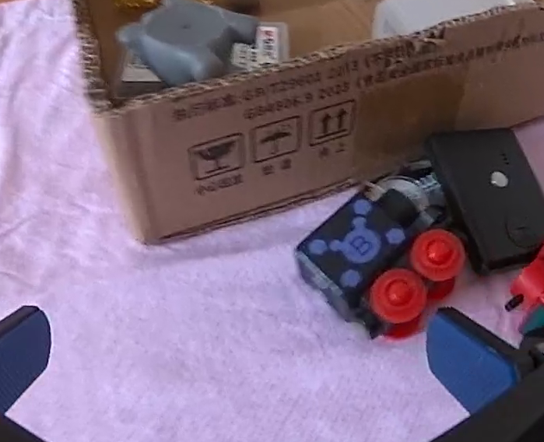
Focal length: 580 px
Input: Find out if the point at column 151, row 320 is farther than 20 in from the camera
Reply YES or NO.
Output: NO
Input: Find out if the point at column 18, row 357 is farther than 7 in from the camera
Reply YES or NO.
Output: NO
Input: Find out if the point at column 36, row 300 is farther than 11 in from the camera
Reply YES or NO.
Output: NO
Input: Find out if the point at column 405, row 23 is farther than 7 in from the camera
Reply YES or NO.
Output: YES
